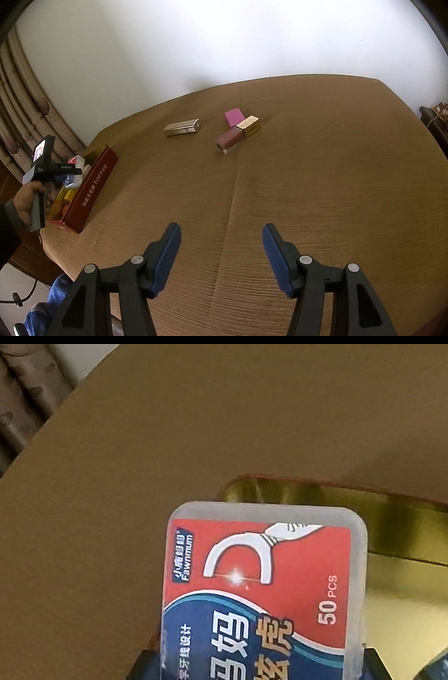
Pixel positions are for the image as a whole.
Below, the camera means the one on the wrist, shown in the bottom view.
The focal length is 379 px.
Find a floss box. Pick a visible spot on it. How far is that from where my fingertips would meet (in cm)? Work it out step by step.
Where the fingertips would meet: at (258, 657), depth ≈ 13.1 cm
Floss box: at (262, 652), depth ≈ 10.5 cm
Forward = object depth - fingertip depth = 10.5 - 13.1 = -2.6 cm
Right of the fingertips ≈ 0.1 cm
Down from the fingertips ≈ -0.8 cm
Total distance = √(forward² + right² + down²) = √((-2.6)² + 0.1² + (-0.8)²) = 2.7 cm
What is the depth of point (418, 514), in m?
0.163
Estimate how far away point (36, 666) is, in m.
0.194
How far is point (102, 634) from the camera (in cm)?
19.8
